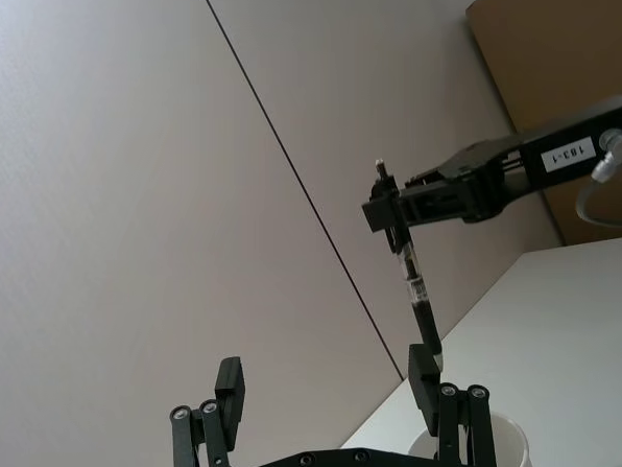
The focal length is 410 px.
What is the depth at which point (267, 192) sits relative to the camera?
0.566m

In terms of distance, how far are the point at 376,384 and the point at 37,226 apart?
18.58 inches

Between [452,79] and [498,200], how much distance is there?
74.3 centimetres

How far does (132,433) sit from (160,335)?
0.100 metres

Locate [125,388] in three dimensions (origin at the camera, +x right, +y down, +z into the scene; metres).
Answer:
(-0.194, 0.162, 0.428)

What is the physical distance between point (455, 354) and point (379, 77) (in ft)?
1.585

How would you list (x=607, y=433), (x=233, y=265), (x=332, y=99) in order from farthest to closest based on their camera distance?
(x=332, y=99) > (x=233, y=265) > (x=607, y=433)

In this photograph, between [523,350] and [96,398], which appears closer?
[96,398]

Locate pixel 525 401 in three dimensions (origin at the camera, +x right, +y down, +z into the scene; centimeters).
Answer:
(24.3, 19.0, 46.5)

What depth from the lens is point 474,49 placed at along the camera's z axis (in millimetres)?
917

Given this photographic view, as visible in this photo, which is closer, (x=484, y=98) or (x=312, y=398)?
(x=312, y=398)

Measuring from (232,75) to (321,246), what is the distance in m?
0.272

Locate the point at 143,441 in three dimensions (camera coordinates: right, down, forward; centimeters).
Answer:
(-17.5, 21.7, 42.7)

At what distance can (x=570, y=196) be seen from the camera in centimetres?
88.7

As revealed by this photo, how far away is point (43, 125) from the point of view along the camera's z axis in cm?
43.6

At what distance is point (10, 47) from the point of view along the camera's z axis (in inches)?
17.10

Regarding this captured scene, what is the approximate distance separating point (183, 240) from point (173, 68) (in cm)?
22.8

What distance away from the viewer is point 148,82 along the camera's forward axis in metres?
0.508

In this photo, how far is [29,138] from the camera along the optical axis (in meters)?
0.427

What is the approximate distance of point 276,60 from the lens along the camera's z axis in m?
0.620

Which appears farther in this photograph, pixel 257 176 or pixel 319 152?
pixel 319 152

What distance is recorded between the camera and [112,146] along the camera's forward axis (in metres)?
0.470

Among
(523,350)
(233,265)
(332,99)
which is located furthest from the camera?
(332,99)
